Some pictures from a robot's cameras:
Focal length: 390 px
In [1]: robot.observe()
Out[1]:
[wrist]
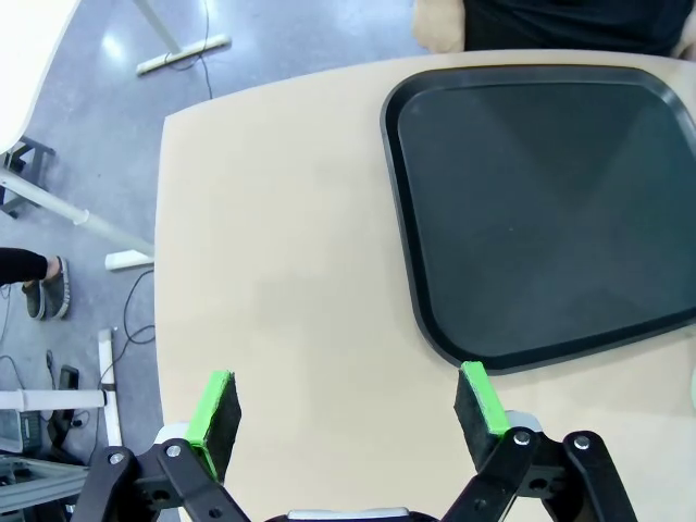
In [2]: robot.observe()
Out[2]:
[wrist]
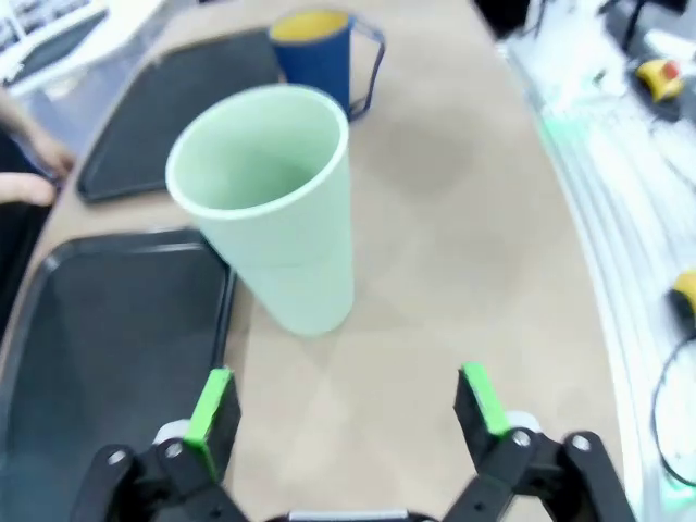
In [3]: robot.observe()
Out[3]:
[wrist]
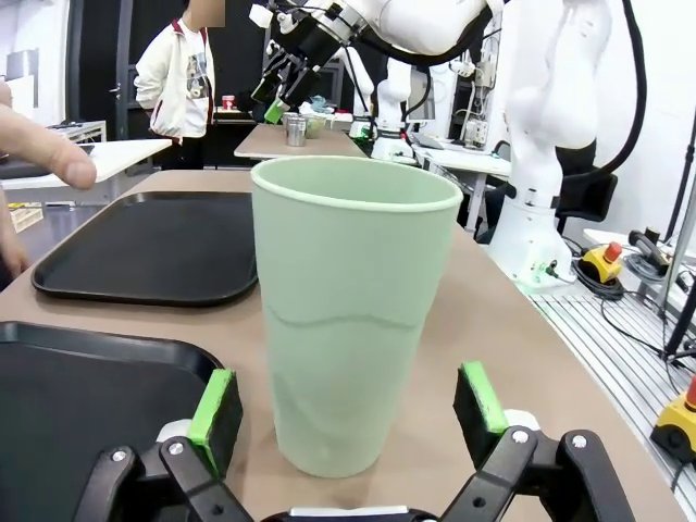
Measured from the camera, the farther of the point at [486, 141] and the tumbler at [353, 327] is the point at [486, 141].
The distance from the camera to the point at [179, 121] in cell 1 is 378 mm.
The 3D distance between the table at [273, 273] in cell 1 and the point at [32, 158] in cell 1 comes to 2242 mm.
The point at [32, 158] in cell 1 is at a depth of 1639 mm.
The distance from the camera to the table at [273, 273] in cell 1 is 321 mm.
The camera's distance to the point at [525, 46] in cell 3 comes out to 3548 mm.
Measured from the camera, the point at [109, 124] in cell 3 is 4190 mm away.
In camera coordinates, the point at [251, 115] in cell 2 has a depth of 203 mm.
